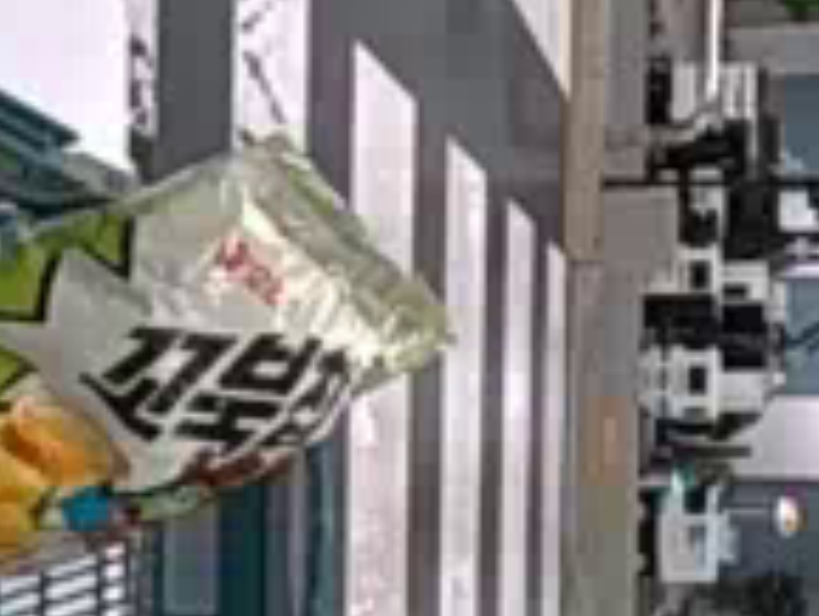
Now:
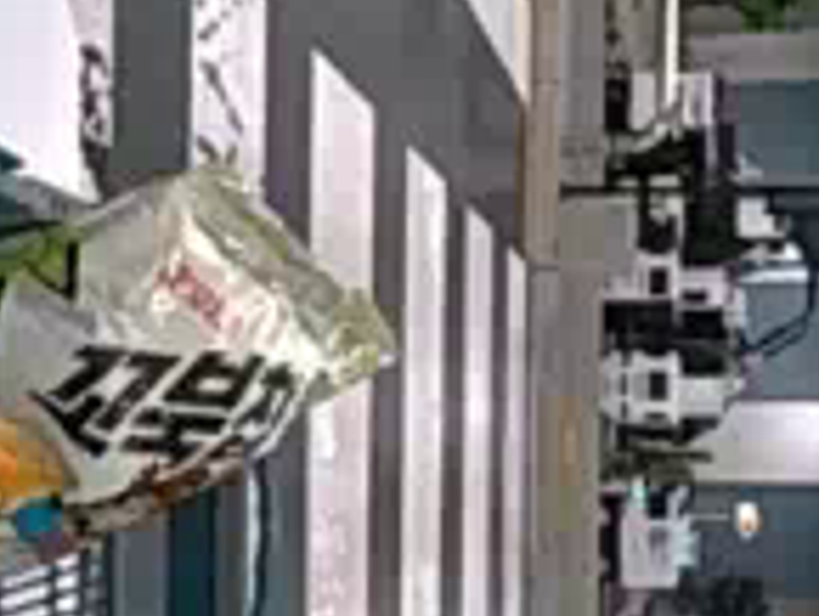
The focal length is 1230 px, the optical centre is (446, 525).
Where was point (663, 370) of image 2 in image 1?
[703, 364]
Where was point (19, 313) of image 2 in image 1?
[73, 292]
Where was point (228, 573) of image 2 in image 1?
[280, 564]
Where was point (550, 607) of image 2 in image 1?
[588, 603]
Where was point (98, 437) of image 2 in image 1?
[151, 422]
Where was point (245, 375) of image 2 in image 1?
[301, 359]
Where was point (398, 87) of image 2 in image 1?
[441, 86]
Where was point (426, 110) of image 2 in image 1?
[469, 109]
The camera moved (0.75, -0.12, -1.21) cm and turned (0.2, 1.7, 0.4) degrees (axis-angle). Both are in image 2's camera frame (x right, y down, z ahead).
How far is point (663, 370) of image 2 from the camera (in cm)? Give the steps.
In image 1: (703, 364)
Lens distortion: small
With the camera's turn undone = (703, 364) rotated by (-0.2, -1.7, -0.4) degrees = (664, 368)
Parallax in y = 368 - 370 = -2 px, too small to triangulate
Depth by eye ~ 912.2 cm
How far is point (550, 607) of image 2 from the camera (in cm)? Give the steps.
In image 1: (588, 603)
Lens distortion: small
With the camera's turn undone = (588, 603) rotated by (-0.2, -1.7, -0.4) degrees = (552, 606)
Parallax in x = 552 - 550 = 2 px, too small to triangulate
Depth by eye ~ 699.4 cm
